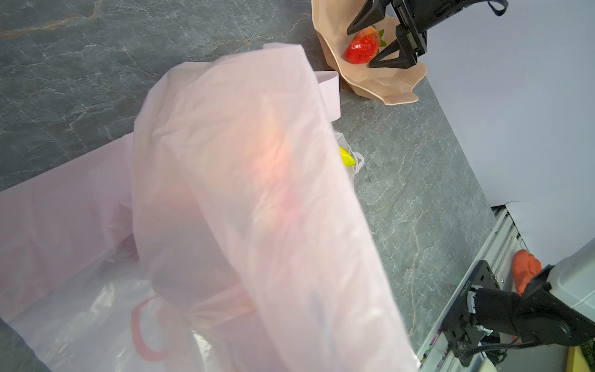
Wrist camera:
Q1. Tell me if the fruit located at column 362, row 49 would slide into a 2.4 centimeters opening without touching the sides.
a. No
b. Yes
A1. a

